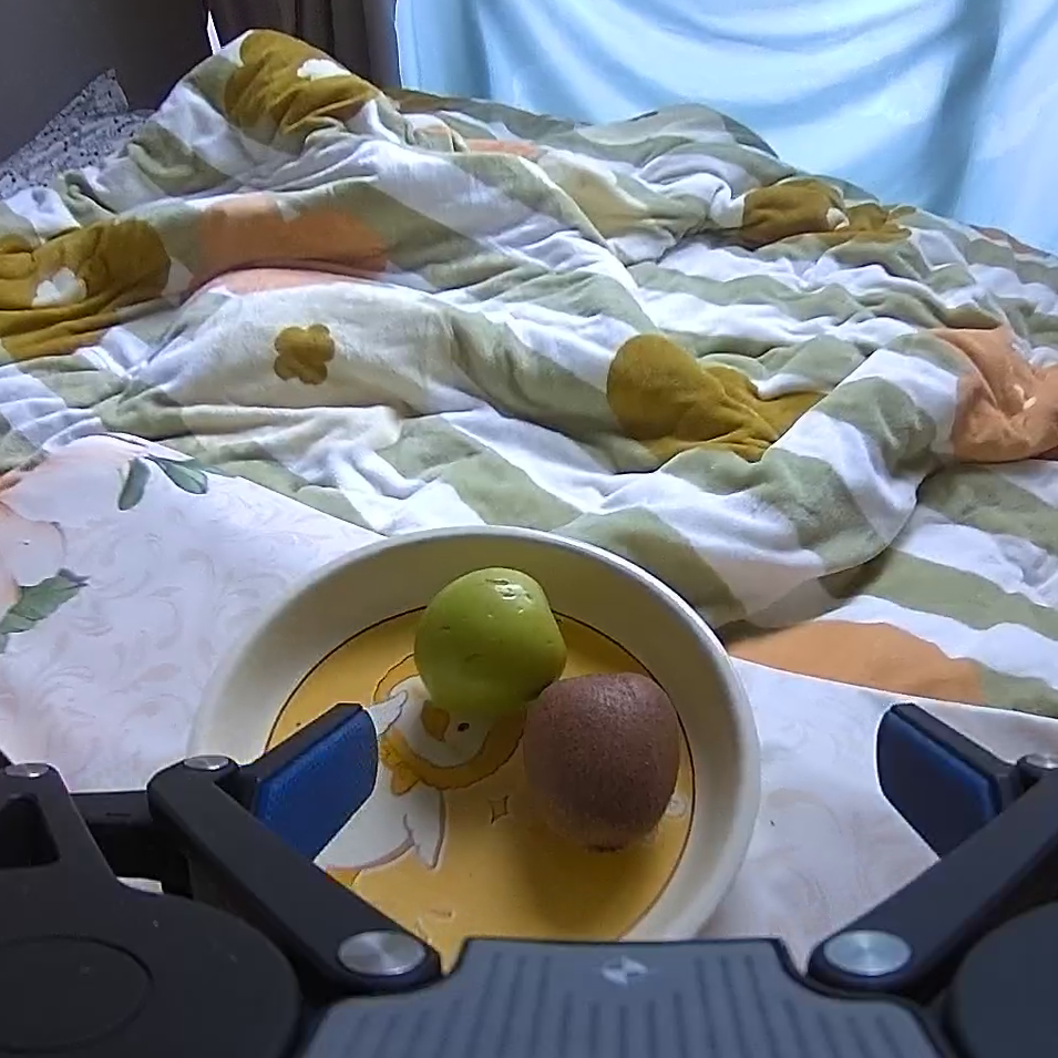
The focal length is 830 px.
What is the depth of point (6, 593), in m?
0.33
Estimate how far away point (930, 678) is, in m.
0.48
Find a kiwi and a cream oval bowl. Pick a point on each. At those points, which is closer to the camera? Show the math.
Kiwi: at (599, 739), depth ~ 25.3 cm
Cream oval bowl: at (599, 589), depth ~ 31.9 cm
Comparison: 25.3 < 31.9
Closer to the camera: kiwi
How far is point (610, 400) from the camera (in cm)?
68.6
